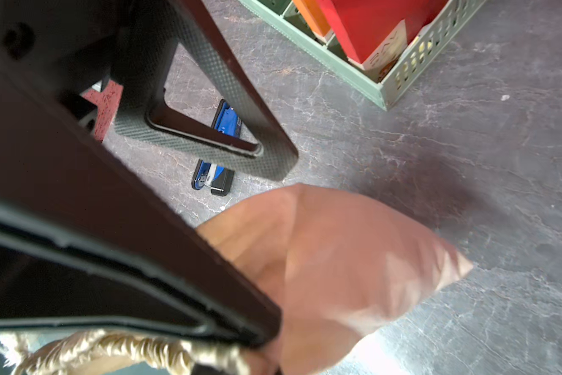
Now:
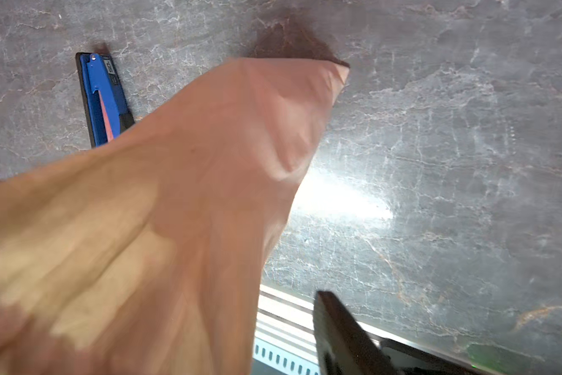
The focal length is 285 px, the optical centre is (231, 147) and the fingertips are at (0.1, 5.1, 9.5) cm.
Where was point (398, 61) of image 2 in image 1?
[492, 245]
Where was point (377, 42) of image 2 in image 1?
[477, 219]
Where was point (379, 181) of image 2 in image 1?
[436, 339]
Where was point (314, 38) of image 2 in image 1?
[421, 187]
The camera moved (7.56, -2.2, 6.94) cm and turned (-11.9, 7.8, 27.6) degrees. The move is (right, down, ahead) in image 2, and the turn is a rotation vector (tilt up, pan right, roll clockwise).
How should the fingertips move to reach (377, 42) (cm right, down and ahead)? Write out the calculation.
Same point in image 1: (477, 219)
Lens distortion: small
With the camera's turn undone = (477, 219) rotated by (11.9, -7.8, -27.6) degrees = (411, 55)
Parallax in x = 411 - 377 = 34 px
Pixels from centre = 411 - 231 = 180 px
Depth = (focal length · move right - pixels from centre · move ahead) / parallax = (285 · 7.56 - 180 · 6.94) / 34 = (2154.6 - 1249.2) / 34 = 905.4 / 34 = 26.6 cm
Right of the camera ≈ 13.7 cm
Down from the camera ≈ -9.2 cm
Offset = (right, down, depth) - fingertips = (13.7, -9.2, 26.6) - (0.1, 5.1, 9.5) = (13.6, -14.3, 17.1) cm
If I closed now, would that point be between the fingertips? no
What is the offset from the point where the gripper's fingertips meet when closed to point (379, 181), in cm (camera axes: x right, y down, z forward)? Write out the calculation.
Same point in image 1: (436, 339)
Lens distortion: small, but non-square pixels can throw off triangulation
Depth ≈ 30.6 cm
Right of the camera ≈ 15.9 cm
Down from the camera ≈ 3.4 cm
Offset = (right, down, depth) - fingertips = (15.9, 3.4, 30.6) - (0.1, 5.1, 9.5) = (15.8, -1.7, 21.1) cm
If I closed now, would that point be between the fingertips? no
